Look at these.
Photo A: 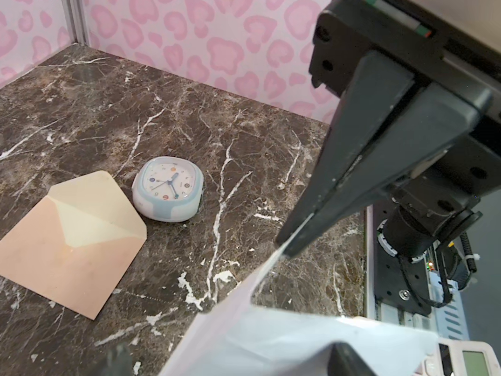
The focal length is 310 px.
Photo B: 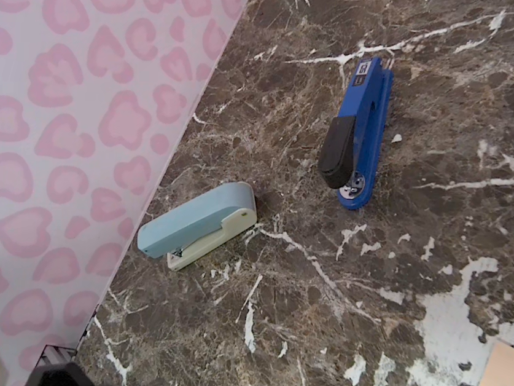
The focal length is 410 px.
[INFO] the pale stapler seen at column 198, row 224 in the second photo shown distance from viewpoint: 0.47m
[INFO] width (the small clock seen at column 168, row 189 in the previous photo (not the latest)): 0.10m
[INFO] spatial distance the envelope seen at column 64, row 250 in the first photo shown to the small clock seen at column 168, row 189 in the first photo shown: 0.15m
